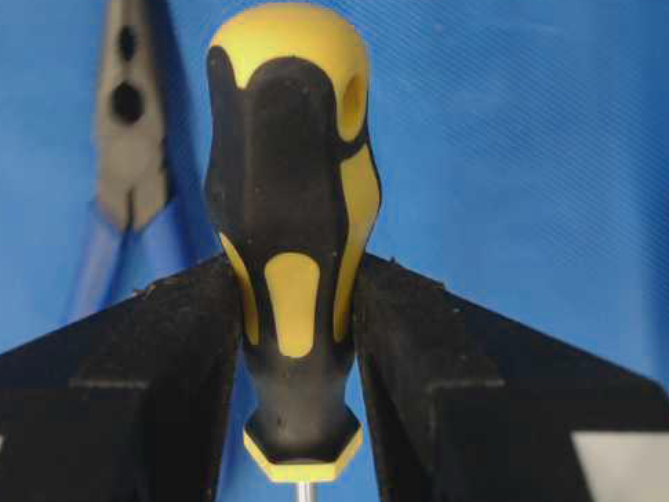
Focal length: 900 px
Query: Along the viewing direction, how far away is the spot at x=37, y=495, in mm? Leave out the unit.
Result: 75
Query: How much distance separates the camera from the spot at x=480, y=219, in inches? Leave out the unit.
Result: 9.6
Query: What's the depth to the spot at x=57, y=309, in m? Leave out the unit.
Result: 0.250
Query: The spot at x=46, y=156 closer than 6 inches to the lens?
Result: No
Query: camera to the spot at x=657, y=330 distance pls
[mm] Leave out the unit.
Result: 258
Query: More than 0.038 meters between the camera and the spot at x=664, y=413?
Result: Yes
